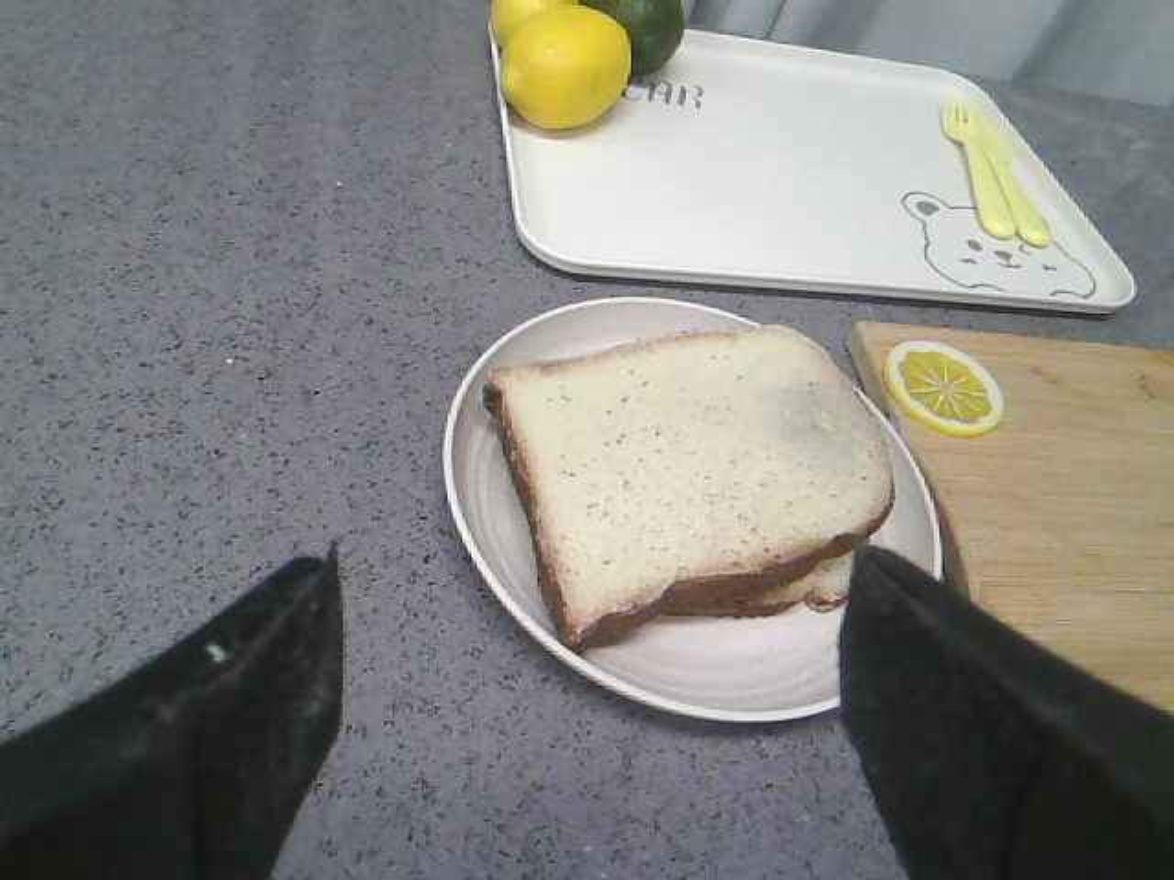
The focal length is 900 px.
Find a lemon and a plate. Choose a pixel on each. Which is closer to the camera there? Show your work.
Lemon: pixel (940, 384), depth ≈ 43.3 cm
Plate: pixel (703, 668), depth ≈ 32.2 cm
Compare the depths: 32.2 < 43.3
Closer: plate
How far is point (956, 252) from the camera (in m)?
0.546
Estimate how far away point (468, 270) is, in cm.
44.1
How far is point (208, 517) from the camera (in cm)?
32.2
